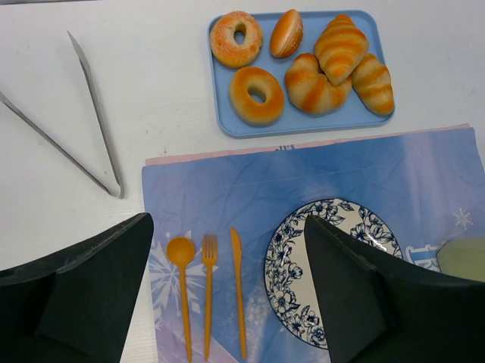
[INFO] remaining end effector advance to the curled croissant seen at (371,77) (inches): 14
[INFO] the blue tray seen at (352,115) left-right relation to gripper: right
[INFO] gripper approach distance the blue tray seen at (352,115) (inches): 13
[INFO] fingertips to the golden bread roll seen at (341,47) (inches): 16
[INFO] left or right from the jaws to the curled croissant seen at (371,77): right
